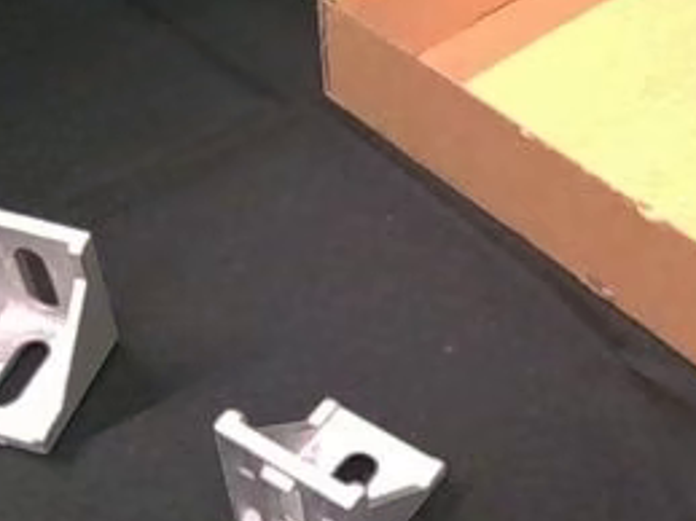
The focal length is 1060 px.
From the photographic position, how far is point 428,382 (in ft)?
0.91

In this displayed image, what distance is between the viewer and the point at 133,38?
379mm

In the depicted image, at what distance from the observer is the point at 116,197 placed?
12.79 inches

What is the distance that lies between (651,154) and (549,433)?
116 mm

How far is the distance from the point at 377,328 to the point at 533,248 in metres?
0.06

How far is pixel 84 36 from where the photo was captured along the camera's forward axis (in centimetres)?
38.0

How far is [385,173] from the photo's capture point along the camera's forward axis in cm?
33.2

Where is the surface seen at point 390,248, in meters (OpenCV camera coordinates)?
(0.013, -0.003, 0.310)

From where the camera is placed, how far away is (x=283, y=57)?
14.66 inches

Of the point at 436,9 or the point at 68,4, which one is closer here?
the point at 436,9

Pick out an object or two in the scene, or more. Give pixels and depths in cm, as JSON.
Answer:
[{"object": "tan cardboard box", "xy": [592, 232], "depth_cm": 28.6}]

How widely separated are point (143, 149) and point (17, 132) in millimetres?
41

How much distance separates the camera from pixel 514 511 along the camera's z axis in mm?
250

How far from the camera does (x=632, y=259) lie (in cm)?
27.9

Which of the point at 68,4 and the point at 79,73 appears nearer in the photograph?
the point at 79,73

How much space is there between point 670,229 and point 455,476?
0.08 metres

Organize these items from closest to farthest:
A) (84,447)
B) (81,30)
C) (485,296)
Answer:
(84,447) → (485,296) → (81,30)

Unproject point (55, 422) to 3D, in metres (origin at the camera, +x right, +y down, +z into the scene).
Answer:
(-0.071, 0.040, 0.260)
